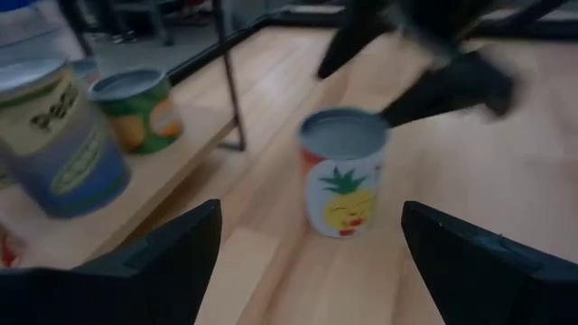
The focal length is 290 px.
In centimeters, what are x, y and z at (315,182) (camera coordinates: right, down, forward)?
(1.7, 1.2, 20.6)

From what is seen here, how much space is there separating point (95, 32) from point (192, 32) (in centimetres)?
123.6

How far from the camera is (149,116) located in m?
0.251

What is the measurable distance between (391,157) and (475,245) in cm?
25.4

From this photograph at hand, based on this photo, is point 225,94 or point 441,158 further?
point 225,94

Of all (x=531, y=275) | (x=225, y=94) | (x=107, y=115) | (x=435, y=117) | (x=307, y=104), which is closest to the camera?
(x=531, y=275)

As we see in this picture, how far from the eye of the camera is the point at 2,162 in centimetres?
18.0

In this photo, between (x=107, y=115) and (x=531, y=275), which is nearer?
(x=531, y=275)

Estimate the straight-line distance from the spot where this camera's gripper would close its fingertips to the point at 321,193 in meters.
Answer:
0.101

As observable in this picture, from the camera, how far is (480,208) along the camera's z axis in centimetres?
25.8

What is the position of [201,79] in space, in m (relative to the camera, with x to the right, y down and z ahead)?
(-0.153, -0.147, 0.500)

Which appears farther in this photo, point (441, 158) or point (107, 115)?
point (441, 158)

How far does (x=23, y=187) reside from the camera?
196mm

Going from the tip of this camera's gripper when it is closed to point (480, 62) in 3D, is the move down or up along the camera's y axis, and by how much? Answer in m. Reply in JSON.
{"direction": "up", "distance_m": 0.083}

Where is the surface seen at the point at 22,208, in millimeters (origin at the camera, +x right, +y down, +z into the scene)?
(-209, 34, 225)

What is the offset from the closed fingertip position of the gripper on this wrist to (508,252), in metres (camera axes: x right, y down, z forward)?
(0.040, 0.001, -0.043)

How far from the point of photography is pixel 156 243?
0.226ft

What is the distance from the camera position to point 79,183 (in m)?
0.203

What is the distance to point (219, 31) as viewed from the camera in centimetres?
25.1

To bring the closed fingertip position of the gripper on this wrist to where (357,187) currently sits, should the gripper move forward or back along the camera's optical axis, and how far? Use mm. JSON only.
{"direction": "forward", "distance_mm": 92}

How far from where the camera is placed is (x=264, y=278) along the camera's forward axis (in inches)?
8.68

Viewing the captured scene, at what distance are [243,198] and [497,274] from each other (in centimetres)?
23.7

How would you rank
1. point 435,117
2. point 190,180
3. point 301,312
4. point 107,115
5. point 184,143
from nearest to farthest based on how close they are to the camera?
point 301,312 < point 107,115 < point 184,143 < point 190,180 < point 435,117

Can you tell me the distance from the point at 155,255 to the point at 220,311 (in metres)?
0.164

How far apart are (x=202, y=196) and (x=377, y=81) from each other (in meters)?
0.319

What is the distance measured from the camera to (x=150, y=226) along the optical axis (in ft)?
0.861

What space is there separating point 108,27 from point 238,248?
4435 millimetres
